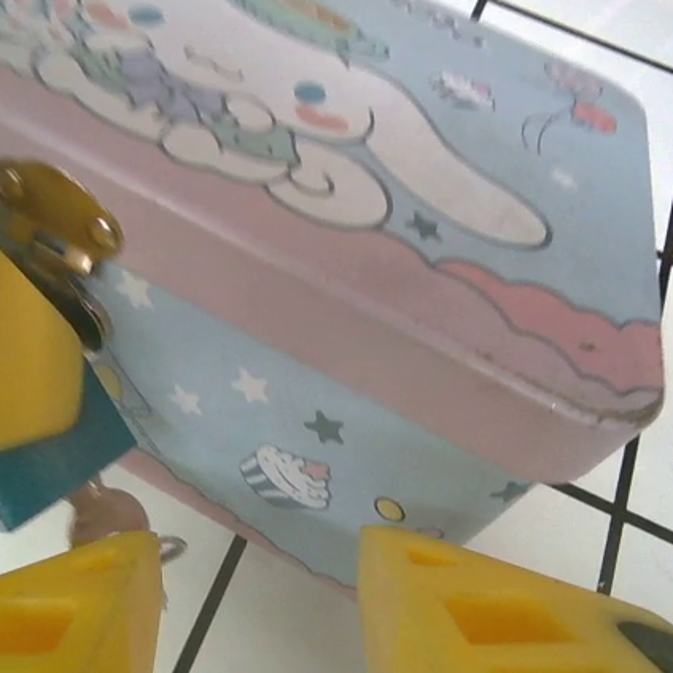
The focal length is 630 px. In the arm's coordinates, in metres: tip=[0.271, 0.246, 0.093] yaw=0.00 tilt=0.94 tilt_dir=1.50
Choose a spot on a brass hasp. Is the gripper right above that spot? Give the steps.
Brass hasp: pixel (56, 225)
Spot straight below the gripper: (231, 600)
Offset right in the image ≈ -0.030 m
Offset up in the image ≈ 0.044 m
Image right, in the arm's axes = (cos(yaw), sin(yaw)) = (cos(0.00), sin(0.00)) = (1.000, 0.000)
Image up, in the arm's axes = (-sin(yaw), cos(yaw)) = (0.000, 1.000)
Move = offset right · image right + offset up · image up = -0.030 · (1.000, 0.000) + 0.044 · (0.000, 1.000) = (-0.030, 0.044) m
Target = tip + move = (0.271, 0.246) + (-0.030, 0.044) = (0.241, 0.290) m
Distance to move = √((-0.030)² + 0.044²) = 0.053 m
Lined up (within 0.02 m)? 0.053 ≥ 0.02, so no
